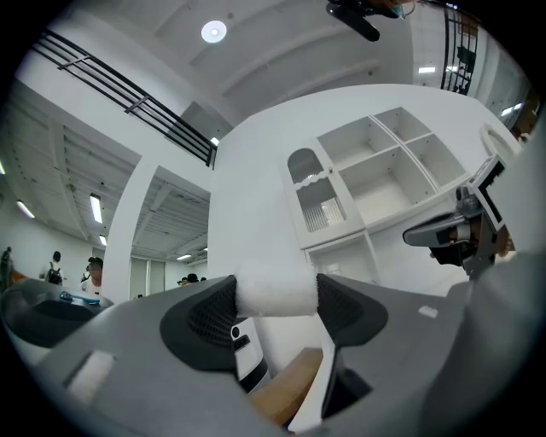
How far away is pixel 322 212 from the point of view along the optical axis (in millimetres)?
563

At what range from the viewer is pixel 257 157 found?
1331 mm

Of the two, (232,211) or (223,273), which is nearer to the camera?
(223,273)

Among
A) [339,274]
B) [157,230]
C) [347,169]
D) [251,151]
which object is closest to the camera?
[339,274]

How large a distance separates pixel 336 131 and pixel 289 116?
91.4 centimetres

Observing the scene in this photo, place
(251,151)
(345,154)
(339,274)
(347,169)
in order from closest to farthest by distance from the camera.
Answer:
(339,274)
(347,169)
(345,154)
(251,151)

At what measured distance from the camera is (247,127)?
5.705 ft

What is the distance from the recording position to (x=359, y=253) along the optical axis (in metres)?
0.624

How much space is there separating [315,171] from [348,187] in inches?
10.44

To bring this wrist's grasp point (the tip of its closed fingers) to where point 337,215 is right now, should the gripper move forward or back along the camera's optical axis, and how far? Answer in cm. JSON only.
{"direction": "forward", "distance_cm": 41.4}

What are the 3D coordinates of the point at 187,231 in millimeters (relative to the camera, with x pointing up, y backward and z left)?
(-413, -2974, 2308)

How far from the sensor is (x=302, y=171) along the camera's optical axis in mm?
685

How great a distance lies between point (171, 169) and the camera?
1.175 metres

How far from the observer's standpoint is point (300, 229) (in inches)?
23.15

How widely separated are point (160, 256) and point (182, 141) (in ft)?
16.043

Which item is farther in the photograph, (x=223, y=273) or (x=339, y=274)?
(x=223, y=273)

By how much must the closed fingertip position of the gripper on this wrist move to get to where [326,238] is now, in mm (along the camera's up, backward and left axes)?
(-42, -406, -206)

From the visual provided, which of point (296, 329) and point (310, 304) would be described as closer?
point (310, 304)

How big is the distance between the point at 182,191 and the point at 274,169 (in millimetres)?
1274

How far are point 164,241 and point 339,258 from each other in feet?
15.179

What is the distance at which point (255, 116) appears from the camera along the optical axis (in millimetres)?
1770

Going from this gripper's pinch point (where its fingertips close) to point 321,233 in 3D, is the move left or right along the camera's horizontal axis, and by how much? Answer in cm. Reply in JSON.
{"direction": "right", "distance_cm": 18.9}

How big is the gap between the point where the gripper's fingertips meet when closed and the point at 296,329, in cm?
85.8

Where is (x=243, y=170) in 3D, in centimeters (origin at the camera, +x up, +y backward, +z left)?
(51.8, -138.6, 36.0)

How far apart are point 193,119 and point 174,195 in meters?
2.256

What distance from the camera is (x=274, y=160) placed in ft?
3.833

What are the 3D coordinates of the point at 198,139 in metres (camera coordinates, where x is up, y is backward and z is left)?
(1.403, -1.947, 1.411)
